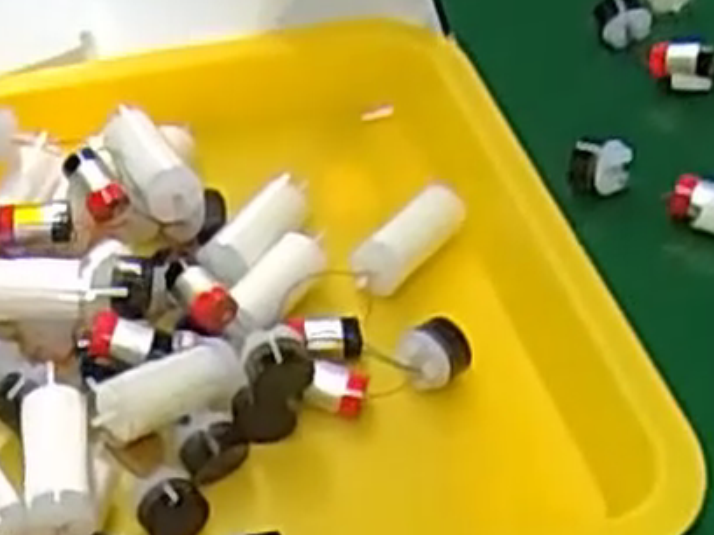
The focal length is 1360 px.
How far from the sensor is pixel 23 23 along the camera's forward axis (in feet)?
2.171

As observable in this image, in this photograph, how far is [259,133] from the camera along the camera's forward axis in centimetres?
56.0

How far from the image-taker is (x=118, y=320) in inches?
17.89

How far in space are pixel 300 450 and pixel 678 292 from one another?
0.195 m

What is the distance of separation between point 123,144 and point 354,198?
0.106 metres

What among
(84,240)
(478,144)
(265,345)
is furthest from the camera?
(478,144)

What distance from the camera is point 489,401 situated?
0.461 meters

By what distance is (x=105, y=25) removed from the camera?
0.649m

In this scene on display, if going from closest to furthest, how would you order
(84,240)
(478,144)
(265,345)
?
1. (265,345)
2. (84,240)
3. (478,144)

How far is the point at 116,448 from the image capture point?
1.405ft

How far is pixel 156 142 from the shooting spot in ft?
1.694

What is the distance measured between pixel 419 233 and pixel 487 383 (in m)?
0.066

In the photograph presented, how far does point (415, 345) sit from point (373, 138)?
0.418 ft

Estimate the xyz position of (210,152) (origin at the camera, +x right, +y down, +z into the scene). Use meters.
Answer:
(-0.060, -0.047, 0.558)

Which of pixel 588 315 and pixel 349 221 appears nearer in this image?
pixel 588 315

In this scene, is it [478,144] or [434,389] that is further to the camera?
[478,144]

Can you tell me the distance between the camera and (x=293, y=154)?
1.849 ft

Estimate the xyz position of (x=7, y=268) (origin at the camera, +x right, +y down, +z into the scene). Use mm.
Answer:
(-116, 0, 443)

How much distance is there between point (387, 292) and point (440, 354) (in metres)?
0.043

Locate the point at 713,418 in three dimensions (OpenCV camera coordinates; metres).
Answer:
(0.147, 0.064, 0.592)

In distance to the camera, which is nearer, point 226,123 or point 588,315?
point 588,315

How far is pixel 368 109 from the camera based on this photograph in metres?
0.565

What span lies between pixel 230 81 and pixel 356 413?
16.5cm
